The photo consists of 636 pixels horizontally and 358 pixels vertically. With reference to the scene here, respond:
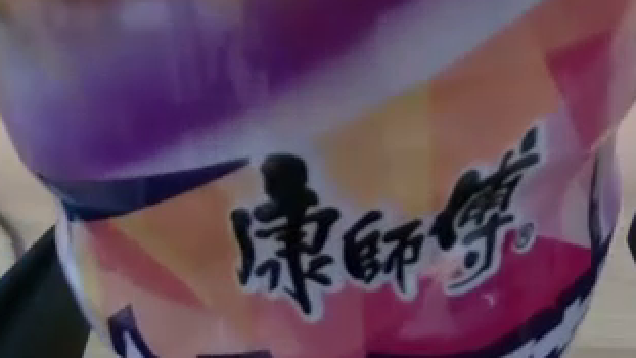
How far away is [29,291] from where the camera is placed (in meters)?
0.095

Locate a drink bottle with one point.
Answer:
[330,127]

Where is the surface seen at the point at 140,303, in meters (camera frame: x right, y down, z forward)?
(-0.015, 0.011, 0.055)

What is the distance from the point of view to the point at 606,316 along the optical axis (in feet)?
0.759

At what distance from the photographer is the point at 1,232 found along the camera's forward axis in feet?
1.119

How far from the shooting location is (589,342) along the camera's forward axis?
221 mm

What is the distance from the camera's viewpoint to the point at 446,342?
2.12 inches

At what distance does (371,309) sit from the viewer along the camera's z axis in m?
0.052

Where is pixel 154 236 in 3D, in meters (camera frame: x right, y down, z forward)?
(-0.013, 0.005, 0.052)

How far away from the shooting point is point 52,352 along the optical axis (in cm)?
9.2

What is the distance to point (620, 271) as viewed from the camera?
0.251 meters
